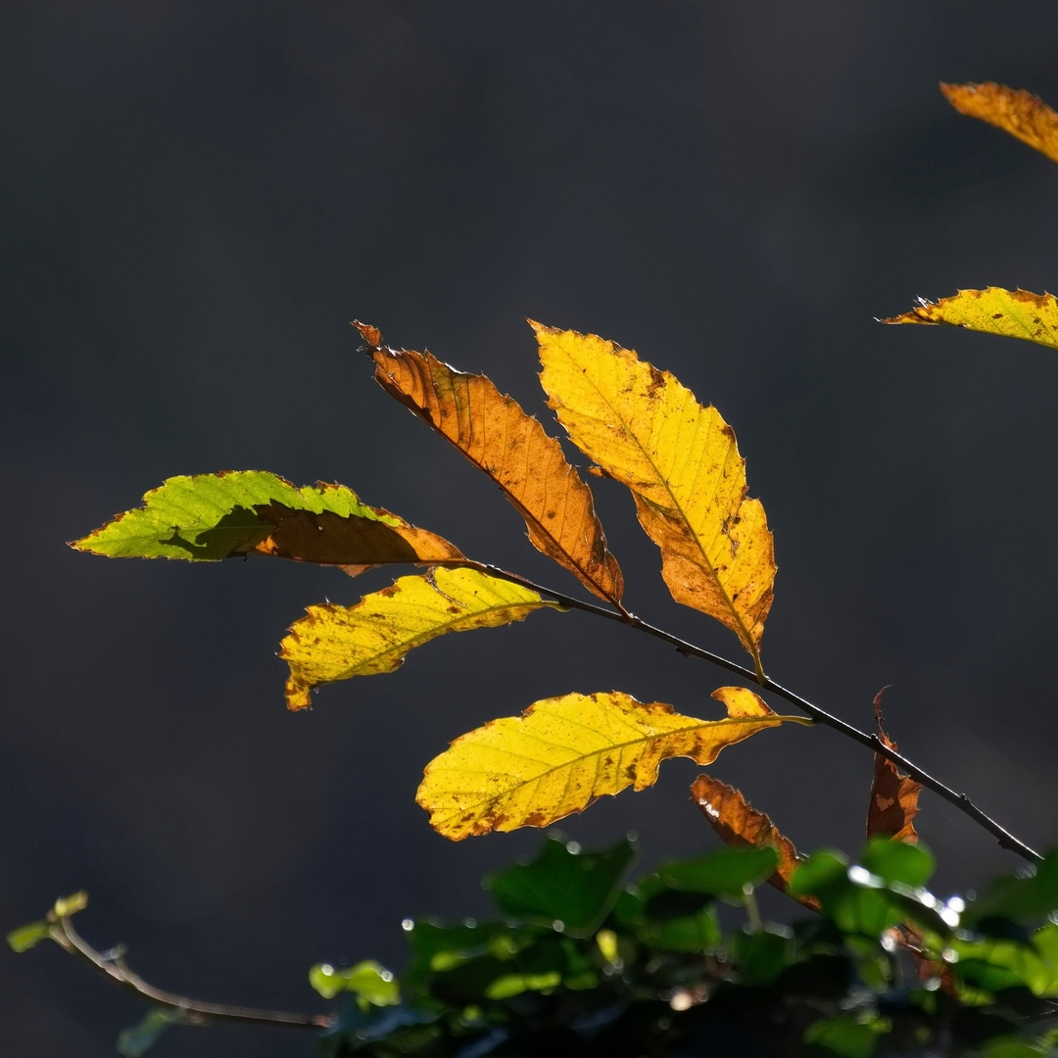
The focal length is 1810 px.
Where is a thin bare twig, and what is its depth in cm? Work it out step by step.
Location: (793, 698)
Opposite edges: (483, 565), (1036, 856)
Apparent span = sqrt((1036 - 483)**2 + (856 - 565)**2) = 625 px
Actual span ~ 24.5 cm
Distance from the camera = focal length * actual span / apparent span = 1810 * 24.5 / 625 = 71.0 cm
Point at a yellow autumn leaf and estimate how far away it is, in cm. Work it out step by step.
Location: (572, 757)
Opposite edges: (416, 799), (804, 719)
Apparent span = sqrt((804 - 416)**2 + (799 - 719)**2) = 396 px
Actual span ~ 15.4 cm
Distance from the camera = focal length * actual span / apparent span = 1810 * 15.4 / 396 = 70.4 cm
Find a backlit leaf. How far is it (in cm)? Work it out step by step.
Location: (264, 525)
Opposite edges: (73, 541), (453, 545)
Apparent span = sqrt((453 - 73)**2 + (545 - 541)**2) = 380 px
Actual span ~ 13.9 cm
Distance from the camera = focal length * actual span / apparent span = 1810 * 13.9 / 380 = 66.2 cm
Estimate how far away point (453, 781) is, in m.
0.69
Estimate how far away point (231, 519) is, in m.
0.66
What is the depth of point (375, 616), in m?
0.70
